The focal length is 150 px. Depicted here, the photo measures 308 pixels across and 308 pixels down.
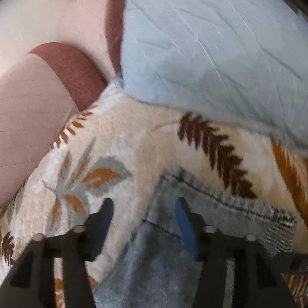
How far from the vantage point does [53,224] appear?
0.387 ft

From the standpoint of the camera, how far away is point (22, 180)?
0.179 metres

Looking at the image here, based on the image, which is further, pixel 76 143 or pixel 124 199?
pixel 76 143

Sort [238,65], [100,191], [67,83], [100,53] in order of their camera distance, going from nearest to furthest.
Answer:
1. [100,191]
2. [238,65]
3. [67,83]
4. [100,53]

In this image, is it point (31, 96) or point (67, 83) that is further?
point (67, 83)

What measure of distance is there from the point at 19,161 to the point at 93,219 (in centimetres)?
24.3

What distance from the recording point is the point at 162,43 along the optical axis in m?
0.176

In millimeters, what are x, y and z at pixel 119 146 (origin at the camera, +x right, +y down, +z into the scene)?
(-37, -8, 157)

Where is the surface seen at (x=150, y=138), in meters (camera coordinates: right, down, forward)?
(-0.003, -0.016, 0.158)

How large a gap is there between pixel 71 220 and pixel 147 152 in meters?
0.105

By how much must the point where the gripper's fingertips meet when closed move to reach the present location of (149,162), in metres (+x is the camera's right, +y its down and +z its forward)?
(0.006, -0.035, 0.014)

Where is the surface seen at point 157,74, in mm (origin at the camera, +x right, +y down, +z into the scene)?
(8, -130, 214)

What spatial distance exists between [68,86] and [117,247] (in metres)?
0.279

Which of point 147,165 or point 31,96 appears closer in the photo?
point 147,165

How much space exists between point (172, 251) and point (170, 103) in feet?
0.556

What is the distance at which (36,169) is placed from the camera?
0.166 m

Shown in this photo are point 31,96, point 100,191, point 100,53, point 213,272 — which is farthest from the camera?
point 100,53

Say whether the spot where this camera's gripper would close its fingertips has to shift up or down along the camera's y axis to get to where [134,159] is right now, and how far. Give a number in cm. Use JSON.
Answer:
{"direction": "up", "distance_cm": 3.7}

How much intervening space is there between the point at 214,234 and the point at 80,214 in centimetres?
12.1

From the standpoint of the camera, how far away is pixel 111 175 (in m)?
0.139

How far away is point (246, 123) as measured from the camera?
7.00 inches

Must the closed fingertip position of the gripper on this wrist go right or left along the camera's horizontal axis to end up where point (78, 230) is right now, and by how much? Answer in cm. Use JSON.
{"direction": "left", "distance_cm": 2.8}

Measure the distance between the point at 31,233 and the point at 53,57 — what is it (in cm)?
29.8

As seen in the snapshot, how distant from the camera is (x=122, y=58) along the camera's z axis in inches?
9.02

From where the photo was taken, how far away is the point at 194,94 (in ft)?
0.636

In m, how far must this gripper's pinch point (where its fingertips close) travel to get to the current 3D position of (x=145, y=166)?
0.033

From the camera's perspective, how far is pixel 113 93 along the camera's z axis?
0.217 m
